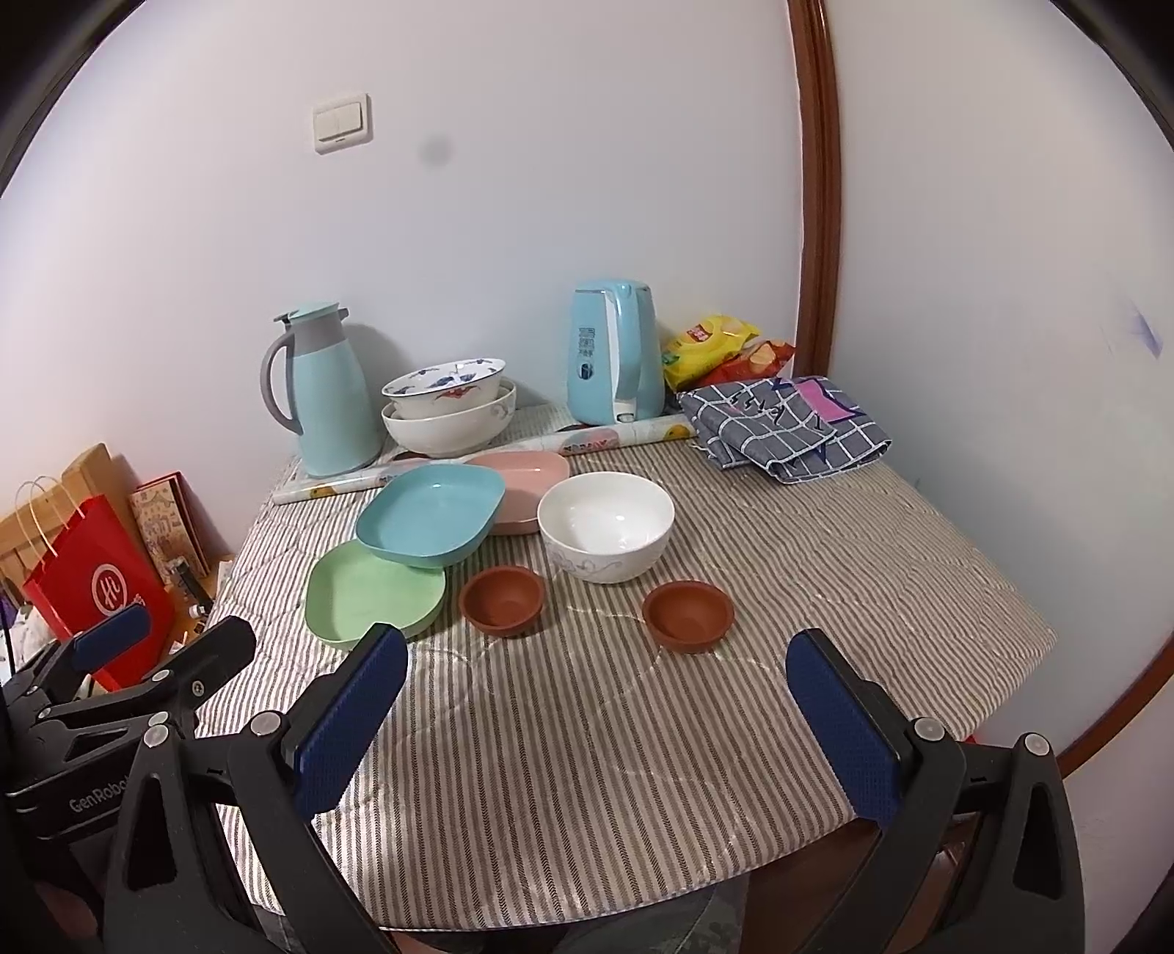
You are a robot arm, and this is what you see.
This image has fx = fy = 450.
Suppose a half-photo thumbnail must exclude the jug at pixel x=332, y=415. Which half, left or right, should it show?
Answer:
right
If a cloth were dragged sideways across the view toward the right, which would be the final one it met, the jug or the kettle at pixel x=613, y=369?
Answer:
the kettle
